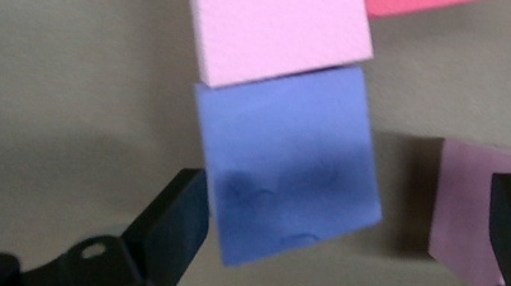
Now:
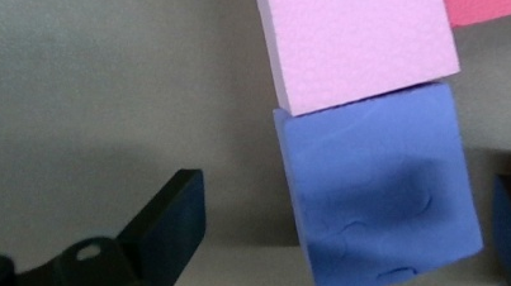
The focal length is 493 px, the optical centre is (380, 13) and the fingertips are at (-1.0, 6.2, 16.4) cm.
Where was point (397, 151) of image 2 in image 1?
[308, 127]
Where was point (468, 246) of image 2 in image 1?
[368, 217]
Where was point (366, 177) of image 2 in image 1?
[276, 149]
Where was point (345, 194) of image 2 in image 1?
[255, 164]
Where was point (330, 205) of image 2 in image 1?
[240, 173]
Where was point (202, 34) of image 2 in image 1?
[128, 6]
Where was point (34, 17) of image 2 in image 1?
out of view
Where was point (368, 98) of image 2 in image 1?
[284, 75]
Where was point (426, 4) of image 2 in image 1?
out of view
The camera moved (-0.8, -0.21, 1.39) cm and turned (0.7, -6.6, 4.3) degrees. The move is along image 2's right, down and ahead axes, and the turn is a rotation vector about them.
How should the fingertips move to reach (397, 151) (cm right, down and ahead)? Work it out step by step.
Same point in image 1: (308, 127)
Lens distortion: small
With the camera's turn undone = (308, 127) rotated by (-0.7, 6.6, -4.3) degrees = (374, 135)
Disparity in x = 374 − 397 = -23 px
Pixels from centre = 374 − 380 = -6 px
Depth = (focal length × move right − pixels from centre × move ahead) / disparity = (493 × (-0.8) − (-6) × 1.39) / (-23) = (-394.4 − (-8.34)) / (-23) = -386.06 / (-23) = 16.8 cm
Right of the camera = (x − centre x) × depth / focal length = (397 − 380) × 16.8 / 493 = 0.6 cm
Down from the camera = (y − centre y) × depth / focal length = (151 − 13) × 16.8 / 493 = 4.7 cm
From the fingertips = (right, down, depth) − fingertips = (0.6, 4.7, 16.8) − (-1.0, 6.2, 16.4) = (1.6, -1.5, 0.4) cm
Would closing now pinch that exact spot? maybe
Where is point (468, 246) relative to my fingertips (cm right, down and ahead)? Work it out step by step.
Same point in image 1: (368, 217)
Lens distortion: small
With the camera's turn undone = (368, 217) rotated by (-0.7, 6.6, -4.3) degrees = (441, 223)
Disparity in x = 441 − 468 = -27 px
Pixels from centre = 441 − 380 = 61 px
Depth = (focal length × move right − pixels from centre × move ahead) / disparity = (493 × (-0.8) − 61 × 1.39) / (-27) = (-394.4 − 84.79) / (-27) = -479.19 / (-27) = 17.7 cm
Right of the camera = (x − centre x) × depth / focal length = (468 − 380) × 17.7 / 493 = 3.2 cm
Down from the camera = (y − centre y) × depth / focal length = (246 − 13) × 17.7 / 493 = 8.4 cm
From the fingertips = (right, down, depth) − fingertips = (3.2, 8.4, 17.7) − (-1.0, 6.2, 16.4) = (4.2, 2.2, 1.3) cm
Would closing now pinch that exact spot? no
